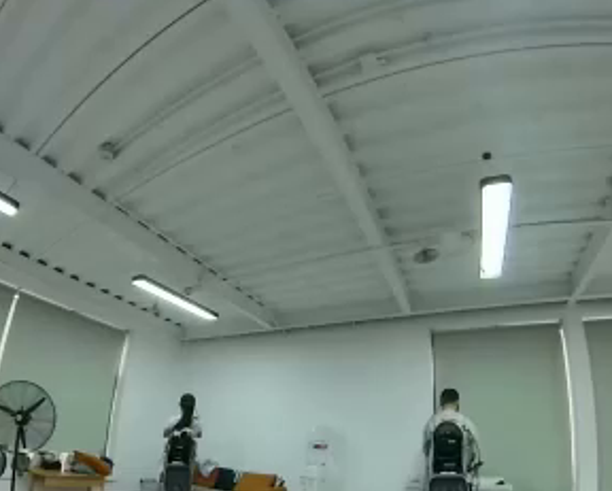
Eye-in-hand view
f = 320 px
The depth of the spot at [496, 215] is 6.4 ft.
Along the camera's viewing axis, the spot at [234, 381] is 14.1 ft out.
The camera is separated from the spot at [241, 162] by 7.3 ft.
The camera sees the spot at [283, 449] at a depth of 11.3 ft.
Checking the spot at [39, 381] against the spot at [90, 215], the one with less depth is the spot at [90, 215].
